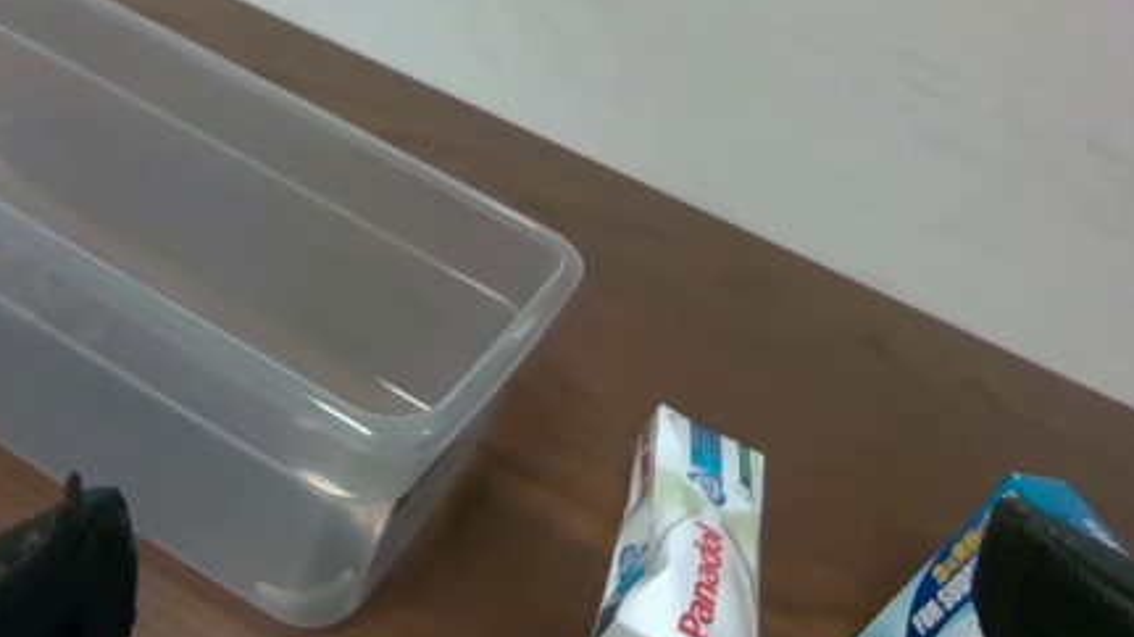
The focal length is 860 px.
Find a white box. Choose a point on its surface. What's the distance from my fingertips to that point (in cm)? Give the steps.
Where the fingertips would meet: at (550, 565), depth ≈ 9.5 cm
White box: at (685, 561), depth ≈ 28.9 cm
Ahead = object depth - fingertip depth = 28.9 - 9.5 = 19.4 cm
Right of the fingertips ≈ 4.5 cm
Down from the fingertips ≈ 7.0 cm
Straight-line distance = sqrt(ahead^2 + right^2 + down^2) = sqrt(19.4^2 + 4.5^2 + 7.0^2) = 21.1 cm
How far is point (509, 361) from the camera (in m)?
0.242
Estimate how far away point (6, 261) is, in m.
0.230
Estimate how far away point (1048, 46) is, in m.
0.523
